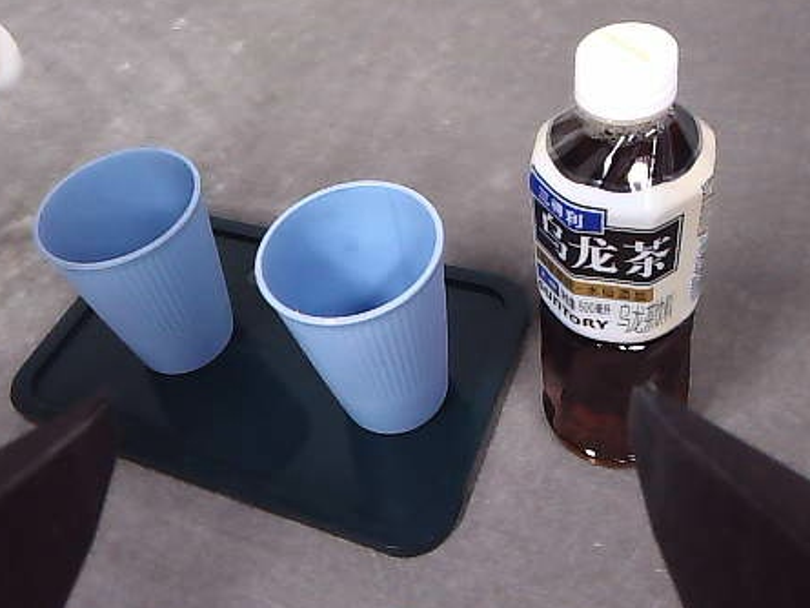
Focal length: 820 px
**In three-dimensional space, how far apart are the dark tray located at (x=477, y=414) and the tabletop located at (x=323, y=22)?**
0.391 meters

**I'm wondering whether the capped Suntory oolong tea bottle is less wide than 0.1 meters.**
yep

